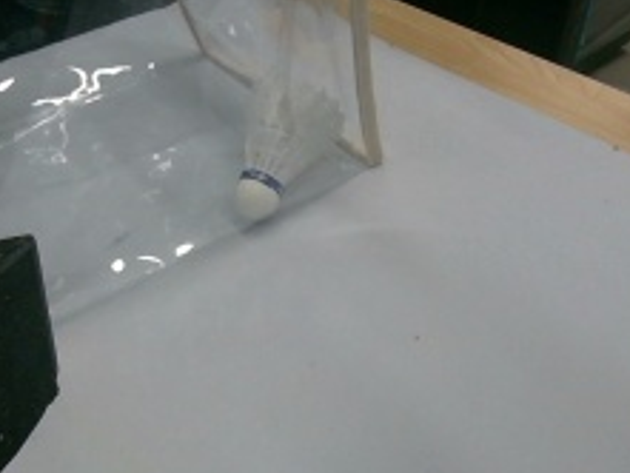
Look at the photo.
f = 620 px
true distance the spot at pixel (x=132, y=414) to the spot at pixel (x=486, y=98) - 32 centimetres
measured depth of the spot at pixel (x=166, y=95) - 46 centimetres
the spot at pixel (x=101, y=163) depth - 40 centimetres
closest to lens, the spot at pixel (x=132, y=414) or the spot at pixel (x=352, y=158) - the spot at pixel (x=132, y=414)
